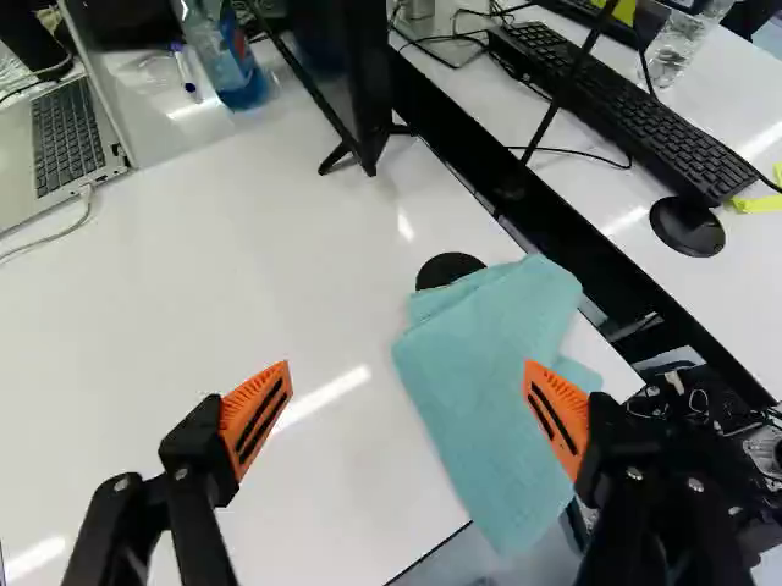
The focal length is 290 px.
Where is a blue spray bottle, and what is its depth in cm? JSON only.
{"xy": [227, 56], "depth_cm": 39.8}
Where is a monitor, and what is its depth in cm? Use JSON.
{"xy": [342, 73], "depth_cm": 26.3}
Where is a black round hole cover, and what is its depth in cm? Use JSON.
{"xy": [449, 270], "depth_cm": 33.7}
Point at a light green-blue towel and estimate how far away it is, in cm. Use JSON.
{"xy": [482, 390], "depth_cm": 26.8}
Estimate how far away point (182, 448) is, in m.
0.104
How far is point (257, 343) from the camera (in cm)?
30.6
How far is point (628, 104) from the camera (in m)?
0.403
